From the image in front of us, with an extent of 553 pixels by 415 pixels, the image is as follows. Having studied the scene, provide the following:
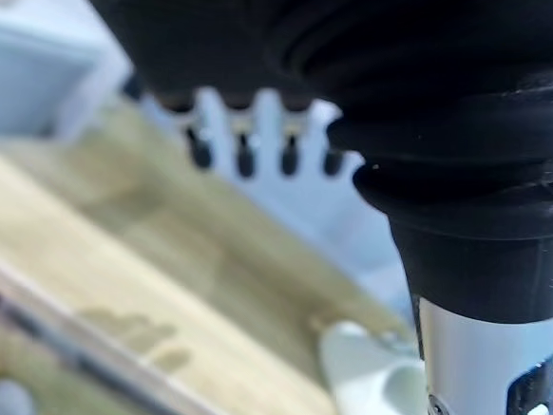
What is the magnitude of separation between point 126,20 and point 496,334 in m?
0.119

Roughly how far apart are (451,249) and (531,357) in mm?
39

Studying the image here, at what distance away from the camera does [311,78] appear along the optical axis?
70mm

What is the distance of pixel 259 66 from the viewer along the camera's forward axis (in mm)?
85

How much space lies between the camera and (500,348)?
74 millimetres

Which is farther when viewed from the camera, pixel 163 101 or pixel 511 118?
pixel 163 101

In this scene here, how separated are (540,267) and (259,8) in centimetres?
8.1

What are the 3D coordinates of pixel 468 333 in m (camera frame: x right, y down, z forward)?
(0.051, 0.033, 0.076)

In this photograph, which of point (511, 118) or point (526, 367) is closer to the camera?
point (511, 118)

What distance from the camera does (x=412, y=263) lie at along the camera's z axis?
0.079 meters

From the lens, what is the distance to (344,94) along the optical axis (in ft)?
0.217

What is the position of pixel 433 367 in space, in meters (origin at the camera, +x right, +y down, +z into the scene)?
(0.048, 0.050, 0.088)

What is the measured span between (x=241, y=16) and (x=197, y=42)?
0.016 m

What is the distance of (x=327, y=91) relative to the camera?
6.9cm

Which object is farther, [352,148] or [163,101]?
[163,101]

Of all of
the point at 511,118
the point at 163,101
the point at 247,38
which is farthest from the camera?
the point at 163,101

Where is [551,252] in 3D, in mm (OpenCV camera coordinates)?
(59, 10, 62)

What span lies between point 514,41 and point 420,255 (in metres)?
0.048

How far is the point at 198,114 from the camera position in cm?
12.8

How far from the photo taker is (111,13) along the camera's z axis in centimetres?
7.3

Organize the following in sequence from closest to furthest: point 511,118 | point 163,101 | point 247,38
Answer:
point 511,118 < point 247,38 < point 163,101

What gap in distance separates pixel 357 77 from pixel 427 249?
4.4cm

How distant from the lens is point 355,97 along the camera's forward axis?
2.54 inches
